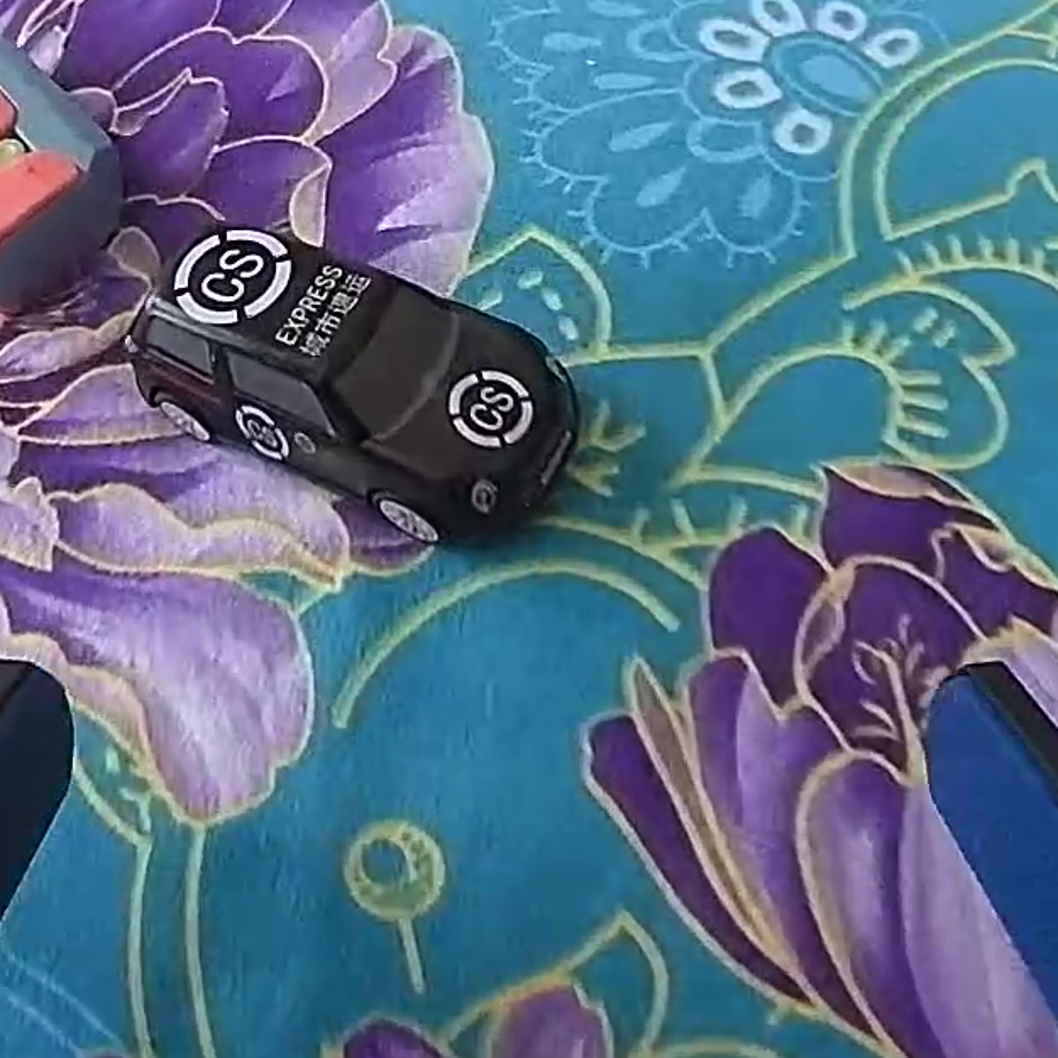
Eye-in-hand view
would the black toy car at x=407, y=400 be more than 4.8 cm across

No

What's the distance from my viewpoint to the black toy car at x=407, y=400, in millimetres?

143

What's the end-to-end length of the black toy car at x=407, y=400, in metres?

0.065

